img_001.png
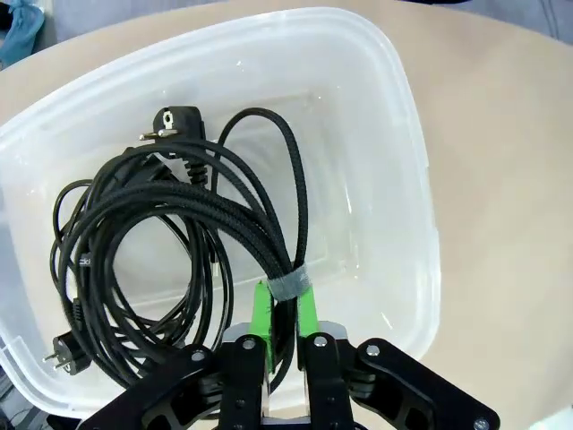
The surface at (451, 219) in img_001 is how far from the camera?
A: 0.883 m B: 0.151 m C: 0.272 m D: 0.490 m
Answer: C
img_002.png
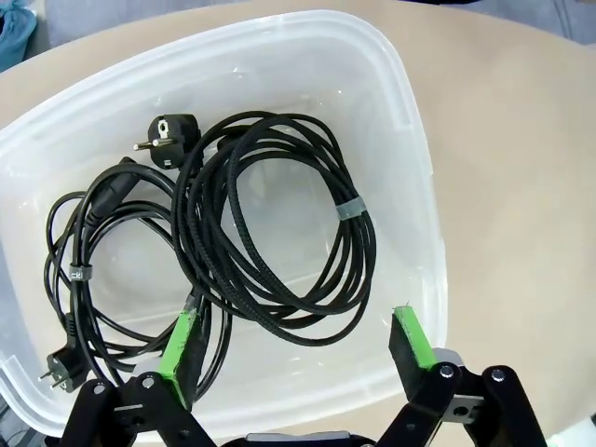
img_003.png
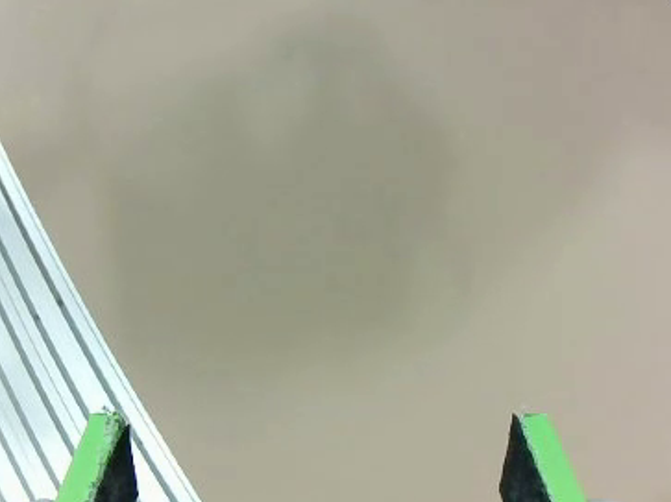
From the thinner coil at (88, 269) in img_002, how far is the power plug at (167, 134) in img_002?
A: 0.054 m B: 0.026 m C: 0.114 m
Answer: C
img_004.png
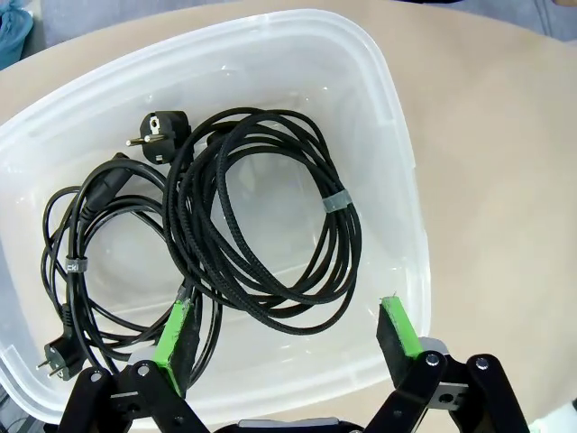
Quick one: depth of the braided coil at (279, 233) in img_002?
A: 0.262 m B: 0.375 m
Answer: A
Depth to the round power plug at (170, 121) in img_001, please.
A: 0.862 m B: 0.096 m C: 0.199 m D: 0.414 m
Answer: C
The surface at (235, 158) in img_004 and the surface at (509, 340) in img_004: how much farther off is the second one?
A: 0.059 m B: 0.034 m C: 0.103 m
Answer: C
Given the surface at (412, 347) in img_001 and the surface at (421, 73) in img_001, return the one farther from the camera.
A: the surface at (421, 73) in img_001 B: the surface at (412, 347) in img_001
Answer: A
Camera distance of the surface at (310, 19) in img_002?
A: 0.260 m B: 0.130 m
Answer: B
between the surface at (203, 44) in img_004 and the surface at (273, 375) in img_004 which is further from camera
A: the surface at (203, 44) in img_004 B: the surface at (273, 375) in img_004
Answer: B
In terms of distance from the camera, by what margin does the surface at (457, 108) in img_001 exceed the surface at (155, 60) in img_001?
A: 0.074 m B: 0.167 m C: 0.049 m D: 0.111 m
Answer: D
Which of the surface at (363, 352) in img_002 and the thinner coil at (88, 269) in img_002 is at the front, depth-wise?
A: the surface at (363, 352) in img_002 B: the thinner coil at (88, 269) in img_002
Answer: B
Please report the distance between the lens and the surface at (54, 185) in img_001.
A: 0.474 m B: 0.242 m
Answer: B
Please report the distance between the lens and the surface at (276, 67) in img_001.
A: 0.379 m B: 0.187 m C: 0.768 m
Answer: B
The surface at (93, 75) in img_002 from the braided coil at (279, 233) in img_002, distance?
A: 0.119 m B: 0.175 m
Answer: B
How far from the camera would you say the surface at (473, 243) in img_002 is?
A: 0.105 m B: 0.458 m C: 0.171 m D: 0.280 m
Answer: D
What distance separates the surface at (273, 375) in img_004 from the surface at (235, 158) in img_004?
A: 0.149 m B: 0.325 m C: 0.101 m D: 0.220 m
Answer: D
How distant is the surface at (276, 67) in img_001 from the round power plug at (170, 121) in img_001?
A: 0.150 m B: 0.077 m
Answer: B
